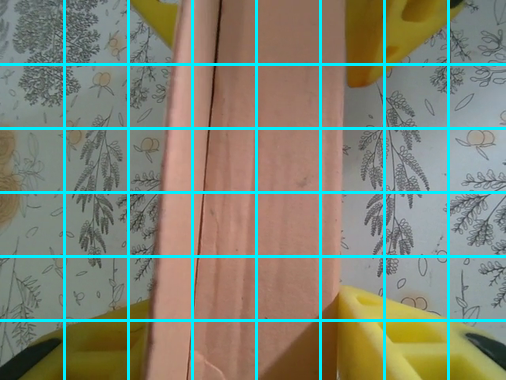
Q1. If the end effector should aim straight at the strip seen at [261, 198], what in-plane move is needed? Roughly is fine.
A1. 0 cm to the left / 3 cm up.

